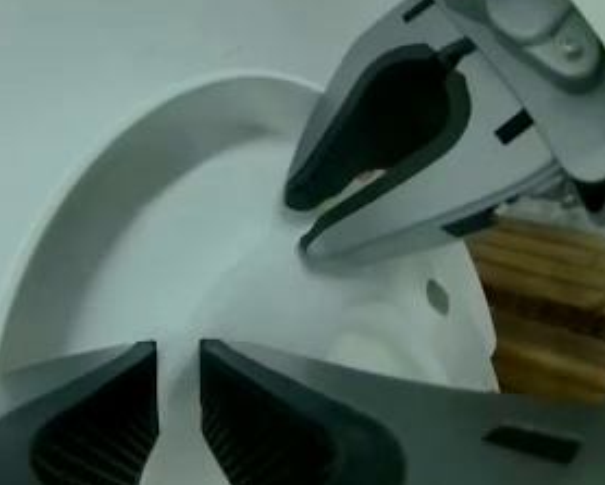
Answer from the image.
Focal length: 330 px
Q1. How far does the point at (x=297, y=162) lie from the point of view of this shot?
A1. 16.3 centimetres

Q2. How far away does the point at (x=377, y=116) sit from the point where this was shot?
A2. 15.1 centimetres

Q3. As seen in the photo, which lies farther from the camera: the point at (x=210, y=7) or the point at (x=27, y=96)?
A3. the point at (x=210, y=7)

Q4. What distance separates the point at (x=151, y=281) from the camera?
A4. 14.1 centimetres

